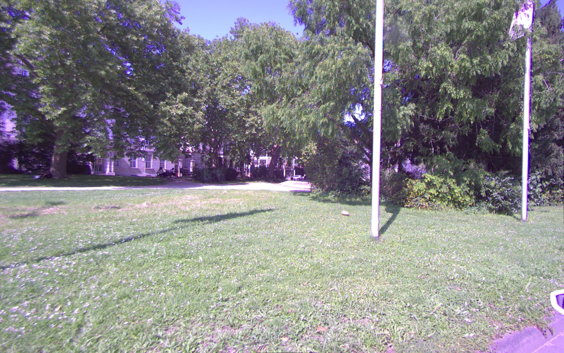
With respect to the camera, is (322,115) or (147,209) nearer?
(147,209)

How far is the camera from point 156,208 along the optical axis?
7.93m

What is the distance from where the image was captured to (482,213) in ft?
33.8

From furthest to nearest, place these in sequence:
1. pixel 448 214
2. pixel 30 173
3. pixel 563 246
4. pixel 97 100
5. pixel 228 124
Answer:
pixel 228 124 → pixel 30 173 → pixel 97 100 → pixel 448 214 → pixel 563 246

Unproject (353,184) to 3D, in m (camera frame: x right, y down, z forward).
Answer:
(3.44, 0.26, 14.37)

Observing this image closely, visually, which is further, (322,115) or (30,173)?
(30,173)

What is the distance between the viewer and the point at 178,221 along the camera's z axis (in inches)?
249

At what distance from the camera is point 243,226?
6.38 meters

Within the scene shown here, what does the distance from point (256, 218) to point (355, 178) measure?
327 inches

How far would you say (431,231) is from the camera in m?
6.95

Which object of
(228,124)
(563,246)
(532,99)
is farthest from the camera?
(228,124)

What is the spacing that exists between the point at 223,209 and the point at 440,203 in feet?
27.1

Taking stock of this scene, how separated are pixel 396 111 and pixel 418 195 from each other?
12.5ft

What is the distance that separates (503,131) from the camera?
1129 centimetres

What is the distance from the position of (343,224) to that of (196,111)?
2016cm

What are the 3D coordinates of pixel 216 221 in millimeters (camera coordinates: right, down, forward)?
(-1536, 944, 6615)

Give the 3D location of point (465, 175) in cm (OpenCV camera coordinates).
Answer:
(682, -11, 1087)

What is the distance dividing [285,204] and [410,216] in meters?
4.23

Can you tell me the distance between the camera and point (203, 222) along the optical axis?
6.51m

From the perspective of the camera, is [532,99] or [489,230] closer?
[489,230]

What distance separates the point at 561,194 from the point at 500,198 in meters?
9.89

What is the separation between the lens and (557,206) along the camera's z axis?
14.6 meters

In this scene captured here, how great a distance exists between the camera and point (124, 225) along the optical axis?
18.9 ft
